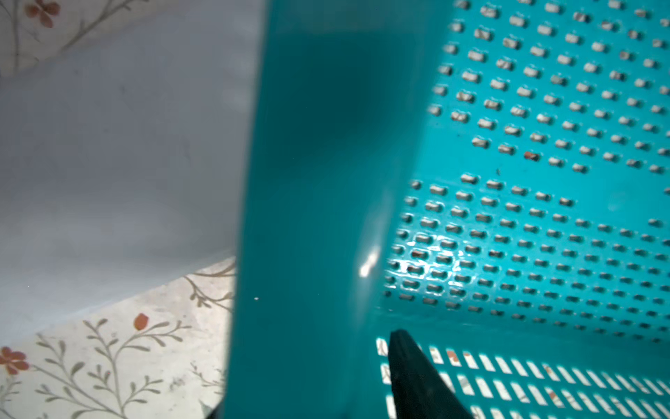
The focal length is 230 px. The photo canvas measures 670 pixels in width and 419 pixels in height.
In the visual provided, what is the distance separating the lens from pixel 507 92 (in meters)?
0.115

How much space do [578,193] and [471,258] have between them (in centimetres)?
6.6

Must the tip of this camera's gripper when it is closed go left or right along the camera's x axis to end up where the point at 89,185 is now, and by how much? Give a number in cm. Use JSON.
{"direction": "left", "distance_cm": 10.4}

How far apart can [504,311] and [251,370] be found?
14.3cm

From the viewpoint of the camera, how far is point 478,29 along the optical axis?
4.27 inches

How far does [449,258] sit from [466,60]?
9.4cm

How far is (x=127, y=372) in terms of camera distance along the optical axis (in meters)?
0.147

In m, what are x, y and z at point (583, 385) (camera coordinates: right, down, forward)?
(0.133, 0.088, 0.124)

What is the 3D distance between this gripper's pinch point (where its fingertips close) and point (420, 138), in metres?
0.097

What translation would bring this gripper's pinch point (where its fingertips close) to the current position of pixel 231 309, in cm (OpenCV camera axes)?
(-6.1, 0.5, 4.3)

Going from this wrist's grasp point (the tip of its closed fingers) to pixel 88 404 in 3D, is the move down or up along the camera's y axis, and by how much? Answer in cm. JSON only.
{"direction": "down", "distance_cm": 6.7}

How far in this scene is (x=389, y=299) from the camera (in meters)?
0.130

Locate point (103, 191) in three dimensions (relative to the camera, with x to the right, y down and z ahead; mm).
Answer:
(-99, -7, 100)

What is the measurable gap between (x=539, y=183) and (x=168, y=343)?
0.232 metres

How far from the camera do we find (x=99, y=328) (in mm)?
139

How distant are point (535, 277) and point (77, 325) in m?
0.274

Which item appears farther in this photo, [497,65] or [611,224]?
[611,224]

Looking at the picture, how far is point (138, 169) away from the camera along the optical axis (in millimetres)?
100

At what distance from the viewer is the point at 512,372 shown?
11.9 cm

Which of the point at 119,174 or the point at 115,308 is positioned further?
the point at 115,308

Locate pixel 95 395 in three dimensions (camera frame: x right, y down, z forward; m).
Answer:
(-0.153, 0.112, 0.149)

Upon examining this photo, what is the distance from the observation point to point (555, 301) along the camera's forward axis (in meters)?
0.142

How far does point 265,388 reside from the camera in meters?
0.077

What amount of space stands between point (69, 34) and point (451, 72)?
17.7 cm

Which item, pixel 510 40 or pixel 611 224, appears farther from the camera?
pixel 611 224
